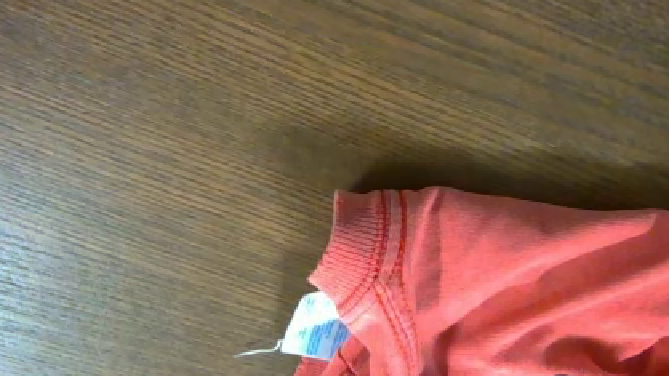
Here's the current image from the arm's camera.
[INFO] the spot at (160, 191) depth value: 19 cm
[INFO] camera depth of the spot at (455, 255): 17 cm
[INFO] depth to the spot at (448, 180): 19 cm
